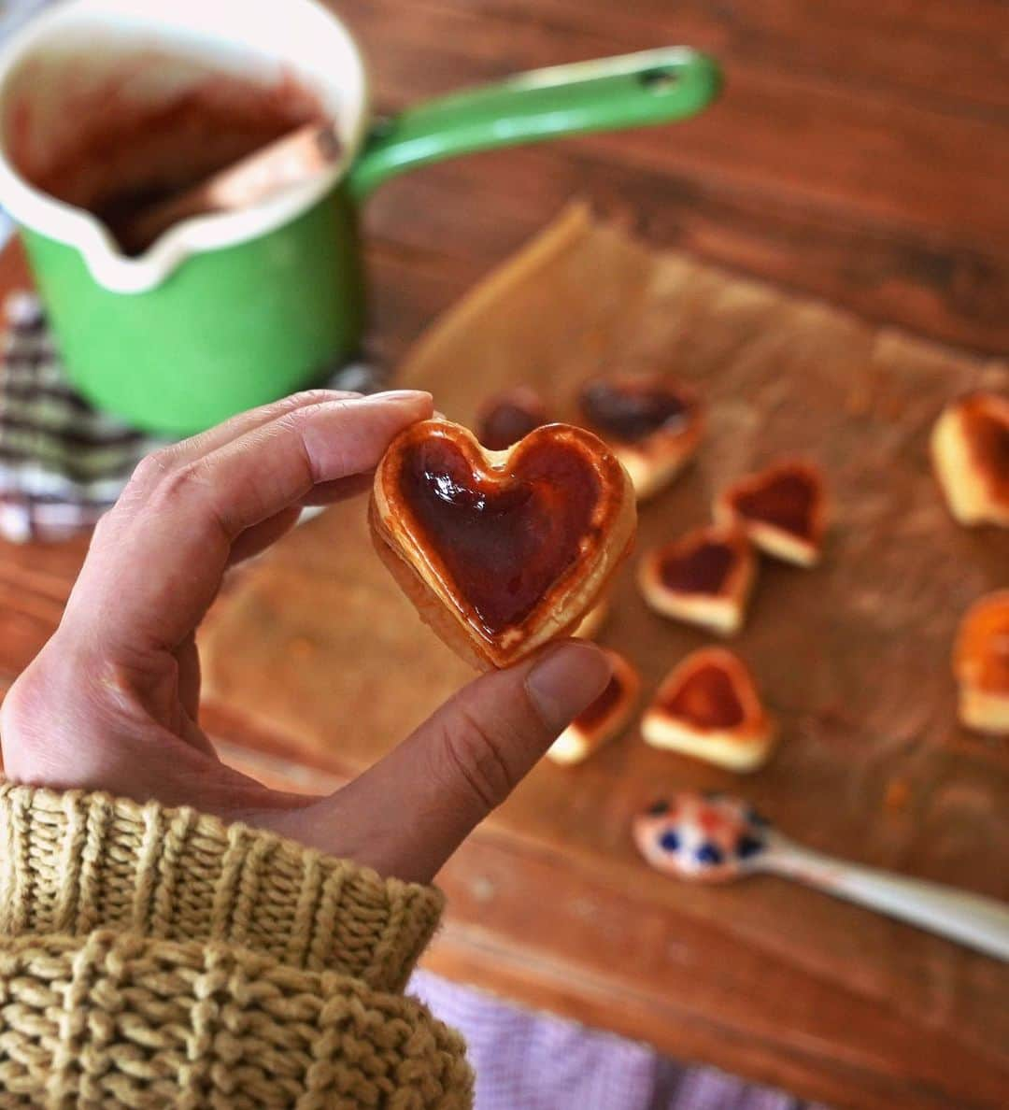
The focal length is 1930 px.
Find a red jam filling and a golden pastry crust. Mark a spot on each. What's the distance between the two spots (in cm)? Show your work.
Red jam filling: pixel (502, 521), depth ≈ 38.9 cm
Golden pastry crust: pixel (489, 477), depth ≈ 39.0 cm
Gap in the image plane ≈ 0.9 cm
Depth gap = 39.0 - 38.9 = 0.1 cm
Distance = sqrt(gap in the image plane^2 + depth gap^2) = sqrt(0.9^2 + 0.1^2) = 0.9 cm
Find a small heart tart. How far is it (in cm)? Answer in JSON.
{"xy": [501, 533], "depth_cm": 38.9}
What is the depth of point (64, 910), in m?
0.350
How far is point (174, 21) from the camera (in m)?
0.569
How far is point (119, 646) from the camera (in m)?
0.370
